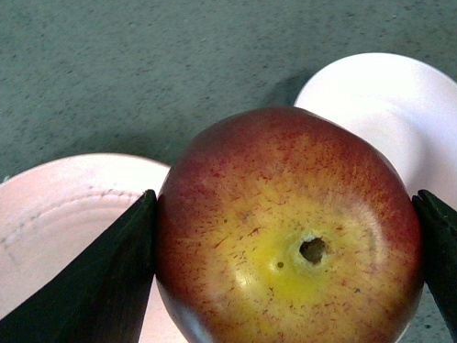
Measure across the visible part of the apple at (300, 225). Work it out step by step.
Real size ≈ 6.3 cm
Opposite edges: (158, 225), (418, 225)
Size in the image = 418 - 158 = 260 px
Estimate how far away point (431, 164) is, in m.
0.244
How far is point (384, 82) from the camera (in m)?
0.258
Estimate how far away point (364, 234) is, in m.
0.080
